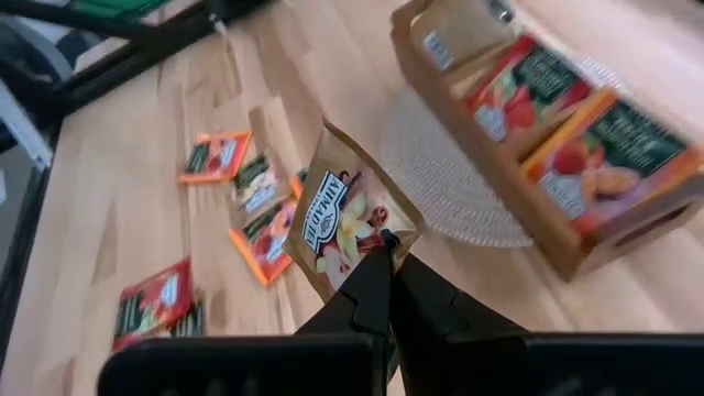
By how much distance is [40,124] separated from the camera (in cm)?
56.0

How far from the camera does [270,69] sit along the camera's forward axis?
0.449 meters

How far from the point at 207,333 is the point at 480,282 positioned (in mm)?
224

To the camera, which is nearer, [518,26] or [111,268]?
[518,26]

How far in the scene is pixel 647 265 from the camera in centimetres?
21.7

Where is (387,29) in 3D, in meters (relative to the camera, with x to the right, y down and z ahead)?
(0.033, -0.195, 0.410)

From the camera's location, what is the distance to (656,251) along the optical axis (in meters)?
0.219

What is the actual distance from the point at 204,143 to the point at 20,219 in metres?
0.290

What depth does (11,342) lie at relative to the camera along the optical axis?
0.367m

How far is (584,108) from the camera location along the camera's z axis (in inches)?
8.42

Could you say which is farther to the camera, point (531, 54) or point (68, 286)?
point (68, 286)

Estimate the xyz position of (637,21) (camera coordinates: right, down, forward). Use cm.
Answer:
(23.9, -15.1, 30.2)

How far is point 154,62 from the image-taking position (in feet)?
1.834

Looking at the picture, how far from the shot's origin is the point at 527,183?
214mm

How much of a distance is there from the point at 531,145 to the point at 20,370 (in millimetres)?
500

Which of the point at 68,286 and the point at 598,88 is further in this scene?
the point at 68,286

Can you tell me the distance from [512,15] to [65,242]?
523 mm

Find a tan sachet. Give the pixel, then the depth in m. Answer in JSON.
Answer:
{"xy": [351, 220], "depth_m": 0.126}
